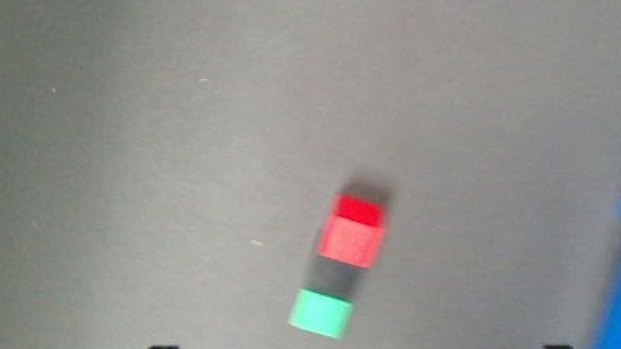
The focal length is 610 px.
Q1. I'm wondering whether the red cube at column 356, row 225 is less wide than 0.09 m. True or false?
A1. true

Q2. How wide is the green cube at column 319, row 315 from the gripper's point of view? (Unit: m) Reply in plain English.
A2. It measures about 0.044 m.

Q3. For the log: distance between the green cube at column 319, row 315 and the red cube at column 356, row 225? (Unit: m) Reply in plain English.
A3. Just about 0.091 m.

